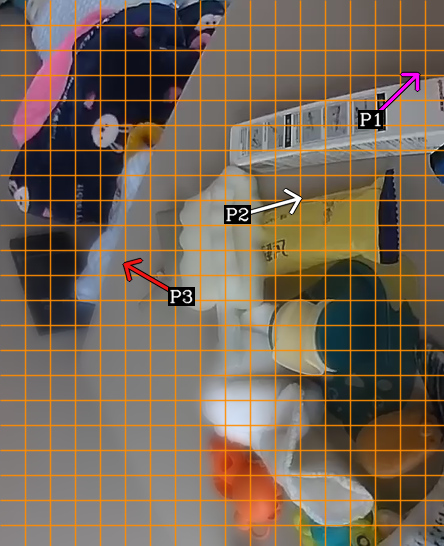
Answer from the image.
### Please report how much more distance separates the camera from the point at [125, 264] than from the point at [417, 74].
22.8 cm.

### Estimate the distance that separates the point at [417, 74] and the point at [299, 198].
9.8 cm.

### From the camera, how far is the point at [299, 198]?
27.6 cm.

